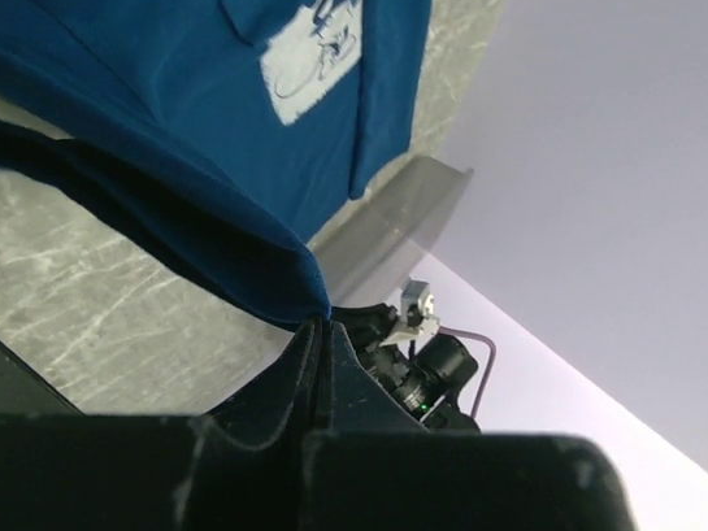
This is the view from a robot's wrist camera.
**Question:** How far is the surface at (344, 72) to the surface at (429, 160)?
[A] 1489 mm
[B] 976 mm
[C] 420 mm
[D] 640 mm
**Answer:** [C]

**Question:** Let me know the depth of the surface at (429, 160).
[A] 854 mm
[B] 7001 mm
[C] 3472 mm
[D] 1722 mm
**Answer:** [A]

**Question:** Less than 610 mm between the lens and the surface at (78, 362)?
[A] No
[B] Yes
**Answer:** [B]

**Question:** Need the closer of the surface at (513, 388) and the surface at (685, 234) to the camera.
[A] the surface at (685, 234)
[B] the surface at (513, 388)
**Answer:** [A]

